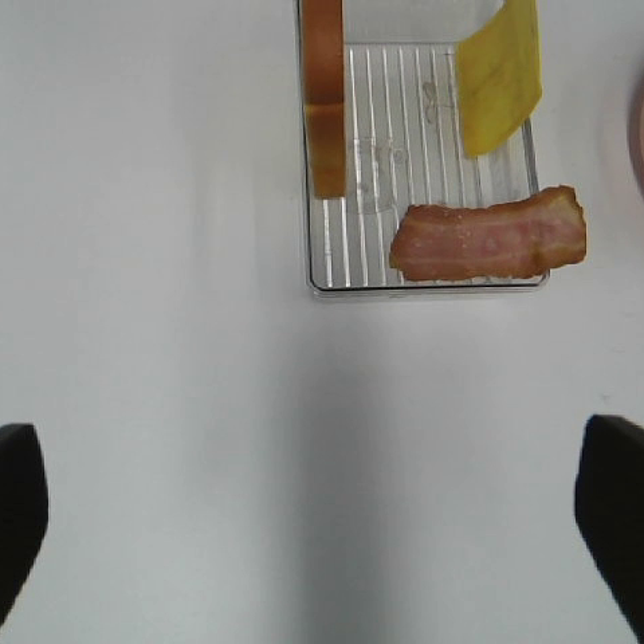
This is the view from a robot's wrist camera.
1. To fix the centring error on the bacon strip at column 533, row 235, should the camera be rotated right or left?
right
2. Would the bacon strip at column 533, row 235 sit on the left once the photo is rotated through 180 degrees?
yes
